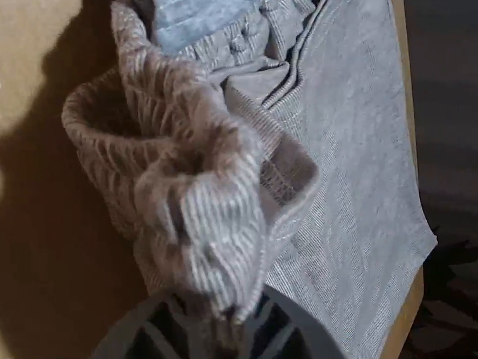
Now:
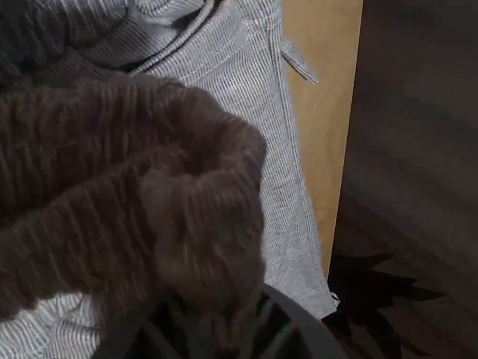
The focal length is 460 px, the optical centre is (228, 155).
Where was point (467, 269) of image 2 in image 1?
out of view
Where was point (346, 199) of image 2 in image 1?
hidden
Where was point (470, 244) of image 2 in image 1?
out of view
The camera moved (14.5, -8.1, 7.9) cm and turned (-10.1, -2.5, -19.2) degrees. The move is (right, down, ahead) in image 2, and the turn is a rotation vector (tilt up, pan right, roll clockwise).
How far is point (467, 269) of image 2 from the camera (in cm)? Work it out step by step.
Match in image 1: out of view, so can't triangulate
Estimated depth: about 107.9 cm
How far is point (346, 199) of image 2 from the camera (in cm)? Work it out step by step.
Match in image 1: hidden, so can't triangulate
Estimated depth: about 132.5 cm
